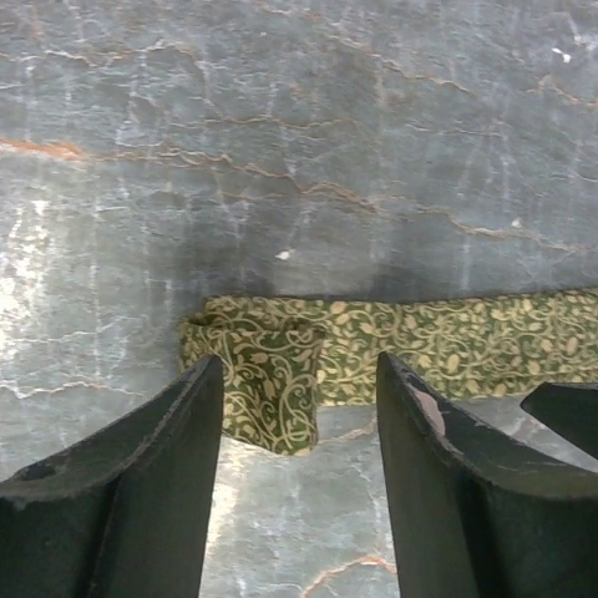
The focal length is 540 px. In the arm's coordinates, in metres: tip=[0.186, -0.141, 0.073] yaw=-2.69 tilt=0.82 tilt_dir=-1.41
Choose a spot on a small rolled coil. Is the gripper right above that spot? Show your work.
Small rolled coil: at (257, 374)
Where the gripper would land: (284, 357)
Error right in the picture ≈ -0.006 m
Error up in the picture ≈ -0.006 m
Picture right, in the arm's axes = (cos(yaw), sin(yaw)) = (cos(-2.69), sin(-2.69)) = (-0.900, -0.436)
Picture up, in the arm's axes = (-sin(yaw), cos(yaw)) = (0.436, -0.900)
Move = error right × picture right + error up × picture up = -0.006 × (-0.900, -0.436) + (-0.006) × (0.436, -0.900) = (0.003, 0.008) m
Goal = tip + move = (0.186, -0.141) + (0.003, 0.008) = (0.189, -0.133) m
Length of the move = √(0.003² + 0.008²) = 0.009 m
Lined up (within 0.02 m)? 0.009 < 0.02, so yes
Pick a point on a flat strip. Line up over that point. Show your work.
Flat strip: at (579, 329)
Where the gripper would land: (284, 357)
Error right in the picture ≈ 0.146 m
Error up in the picture ≈ -0.005 m (measured in the arm's xy plane; from this camera angle, the point appears above the landing spot)
Picture right, in the arm's axes = (cos(yaw), sin(yaw)) = (cos(-2.69), sin(-2.69)) = (-0.900, -0.436)
Picture up, in the arm's axes = (-sin(yaw), cos(yaw)) = (0.436, -0.900)
Move = error right × picture right + error up × picture up = 0.146 × (-0.900, -0.436) + (-0.005) × (0.436, -0.900) = (-0.134, -0.059) m
Goal = tip + move = (0.186, -0.141) + (-0.134, -0.059) = (0.052, -0.200) m
Length of the move = √((-0.134)² + (-0.059)²) = 0.146 m
Lined up before the move (within 0.02 m)? 0.146 ≥ 0.02, so no
